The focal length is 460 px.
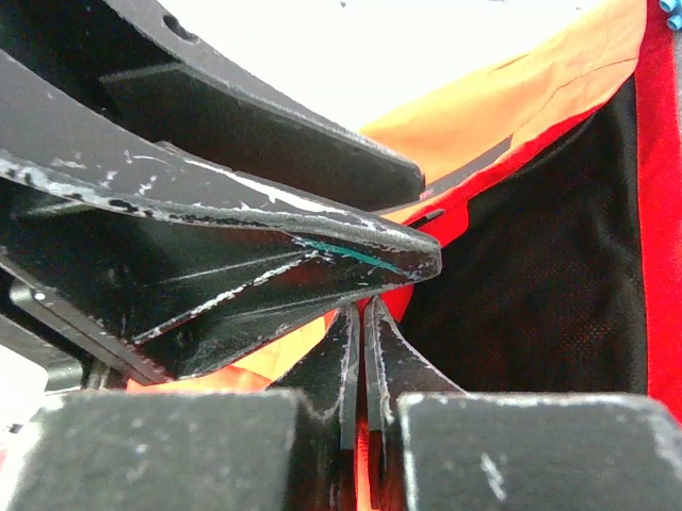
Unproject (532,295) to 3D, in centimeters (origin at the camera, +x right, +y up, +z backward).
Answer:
(11.6, -2.4, -27.1)

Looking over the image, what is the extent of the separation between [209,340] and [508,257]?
221mm

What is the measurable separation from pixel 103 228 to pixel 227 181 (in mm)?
30

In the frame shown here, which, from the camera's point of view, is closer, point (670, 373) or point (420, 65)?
point (670, 373)

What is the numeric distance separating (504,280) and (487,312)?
0.023 metres

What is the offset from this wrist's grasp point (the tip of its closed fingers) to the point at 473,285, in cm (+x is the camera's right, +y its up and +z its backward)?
(8.2, -0.3, -15.7)

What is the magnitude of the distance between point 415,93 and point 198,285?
1.351 feet

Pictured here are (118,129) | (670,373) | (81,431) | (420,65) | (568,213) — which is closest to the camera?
(81,431)

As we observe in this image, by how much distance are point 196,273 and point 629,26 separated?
0.880 ft

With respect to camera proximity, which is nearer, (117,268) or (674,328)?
(117,268)

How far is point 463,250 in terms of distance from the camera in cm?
32.6

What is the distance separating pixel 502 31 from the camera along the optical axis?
1.344ft

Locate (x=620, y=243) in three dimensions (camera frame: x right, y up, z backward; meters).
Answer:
(0.155, 0.007, -0.245)

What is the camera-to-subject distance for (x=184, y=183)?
8.9 cm

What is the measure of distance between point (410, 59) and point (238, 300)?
46.0 centimetres

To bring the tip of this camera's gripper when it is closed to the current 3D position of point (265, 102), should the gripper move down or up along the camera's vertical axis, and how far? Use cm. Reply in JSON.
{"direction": "up", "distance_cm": 5.6}

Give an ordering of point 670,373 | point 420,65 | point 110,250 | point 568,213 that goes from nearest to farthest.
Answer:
point 110,250 → point 670,373 → point 568,213 → point 420,65

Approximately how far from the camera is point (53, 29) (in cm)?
10.2

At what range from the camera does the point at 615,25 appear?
0.252 meters

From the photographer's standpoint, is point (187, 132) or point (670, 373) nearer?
point (187, 132)

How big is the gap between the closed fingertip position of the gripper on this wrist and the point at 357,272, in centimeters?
3.1

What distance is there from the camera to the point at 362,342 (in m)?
0.112

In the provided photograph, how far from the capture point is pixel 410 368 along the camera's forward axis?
0.088m

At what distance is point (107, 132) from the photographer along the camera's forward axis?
8.4cm

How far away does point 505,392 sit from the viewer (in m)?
0.258

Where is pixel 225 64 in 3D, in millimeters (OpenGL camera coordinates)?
(-29, 49, -119)

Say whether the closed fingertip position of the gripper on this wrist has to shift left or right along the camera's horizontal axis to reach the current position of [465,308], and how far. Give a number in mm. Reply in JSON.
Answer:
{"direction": "right", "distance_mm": 76}
